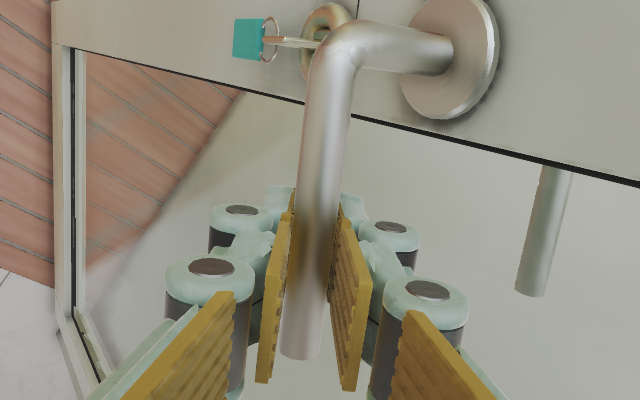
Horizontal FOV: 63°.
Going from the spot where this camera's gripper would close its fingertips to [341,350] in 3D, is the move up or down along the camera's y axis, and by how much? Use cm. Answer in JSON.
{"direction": "down", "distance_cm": 2.4}

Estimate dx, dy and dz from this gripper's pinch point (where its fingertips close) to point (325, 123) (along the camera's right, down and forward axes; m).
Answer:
(0.005, -0.042, -0.029)

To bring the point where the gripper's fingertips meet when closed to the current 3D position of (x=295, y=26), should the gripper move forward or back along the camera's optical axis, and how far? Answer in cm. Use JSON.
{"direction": "forward", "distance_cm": 9.2}

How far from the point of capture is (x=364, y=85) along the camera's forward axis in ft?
0.803

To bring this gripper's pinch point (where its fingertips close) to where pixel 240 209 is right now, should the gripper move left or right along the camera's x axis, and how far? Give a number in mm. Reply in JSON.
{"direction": "left", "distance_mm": 23}

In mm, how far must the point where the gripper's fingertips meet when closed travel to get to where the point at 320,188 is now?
32

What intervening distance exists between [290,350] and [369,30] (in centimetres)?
11.7

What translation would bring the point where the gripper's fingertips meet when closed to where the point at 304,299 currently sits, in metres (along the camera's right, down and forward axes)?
(-0.002, 0.019, -0.013)

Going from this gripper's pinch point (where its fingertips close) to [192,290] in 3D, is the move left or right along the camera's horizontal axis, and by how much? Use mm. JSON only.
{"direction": "left", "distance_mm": 24}

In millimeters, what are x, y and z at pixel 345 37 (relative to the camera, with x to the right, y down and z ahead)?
(8, -52, 166)

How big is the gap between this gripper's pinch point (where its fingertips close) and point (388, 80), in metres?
0.084

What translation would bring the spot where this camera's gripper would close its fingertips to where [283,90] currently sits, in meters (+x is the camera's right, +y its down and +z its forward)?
(-0.018, -0.082, 0.106)

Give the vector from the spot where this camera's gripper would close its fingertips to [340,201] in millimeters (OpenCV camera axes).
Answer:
(12, -16, 4)

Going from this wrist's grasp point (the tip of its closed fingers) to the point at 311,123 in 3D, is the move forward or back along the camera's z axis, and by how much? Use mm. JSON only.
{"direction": "back", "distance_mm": 27}

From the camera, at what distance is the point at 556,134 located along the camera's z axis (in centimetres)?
16.7

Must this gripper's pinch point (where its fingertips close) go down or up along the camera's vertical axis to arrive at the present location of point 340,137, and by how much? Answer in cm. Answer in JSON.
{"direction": "up", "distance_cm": 3.8}

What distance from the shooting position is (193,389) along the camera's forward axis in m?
0.098

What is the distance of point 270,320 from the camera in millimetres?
131
